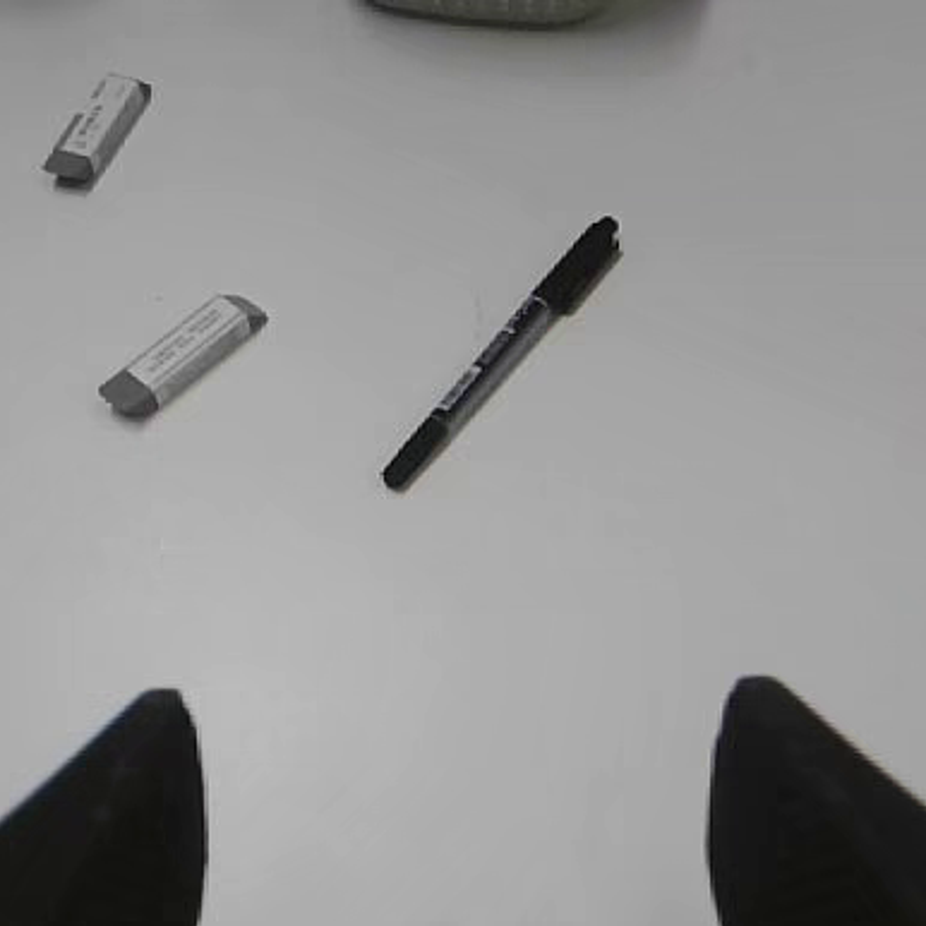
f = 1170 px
Which gripper side, left or right, should face the eraser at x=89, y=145 for a sideways push, as the camera sees it? Answer: left
If this photo were rotated 90 degrees counterclockwise, would the eraser end up nearer the top or bottom? Answer: bottom
